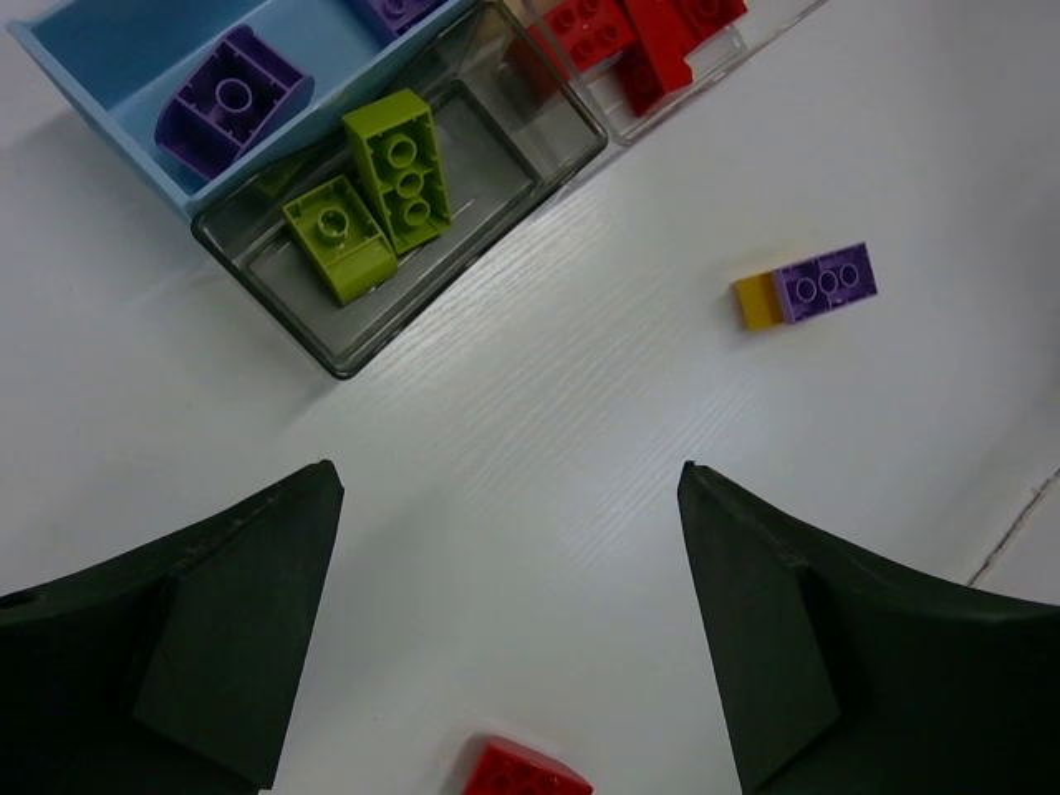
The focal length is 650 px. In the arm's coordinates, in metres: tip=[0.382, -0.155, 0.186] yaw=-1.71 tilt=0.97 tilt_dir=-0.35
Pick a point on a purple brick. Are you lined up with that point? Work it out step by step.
Purple brick: at (388, 25)
Where the gripper would land, going straight down: (413, 460)
Offset right in the image: about -0.017 m
Offset up in the image: about 0.200 m
Image right, in the arm's axes = (cos(yaw), sin(yaw)) = (cos(-1.71), sin(-1.71)) = (-0.139, -0.990)
Image up, in the arm's axes = (-sin(yaw), cos(yaw)) = (0.990, -0.139)
Move = offset right * image right + offset up * image up = -0.017 * (-0.139, -0.990) + 0.200 * (0.990, -0.139) = (0.200, -0.011) m
Target = tip + move = (0.382, -0.155) + (0.200, -0.011) = (0.582, -0.166) m
Distance to move = sqrt(0.200^2 + (-0.011)^2) = 0.200 m
Lined up (within 0.02 m)? 0.200 >= 0.02, so no
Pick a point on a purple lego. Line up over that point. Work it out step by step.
Purple lego: at (244, 90)
Where the gripper would land, going straight down: (413, 460)
Offset right in the image: about -0.074 m
Offset up in the image: about 0.149 m
Image right, in the arm's axes = (cos(yaw), sin(yaw)) = (cos(-1.71), sin(-1.71)) = (-0.139, -0.990)
Image up, in the arm's axes = (-sin(yaw), cos(yaw)) = (0.990, -0.139)
Move = offset right * image right + offset up * image up = -0.074 * (-0.139, -0.990) + 0.149 * (0.990, -0.139) = (0.158, 0.053) m
Target = tip + move = (0.382, -0.155) + (0.158, 0.053) = (0.540, -0.102) m
Distance to move = sqrt(0.158^2 + 0.053^2) = 0.167 m
Lined up before moving (within 0.02 m)? 0.167 >= 0.02, so no
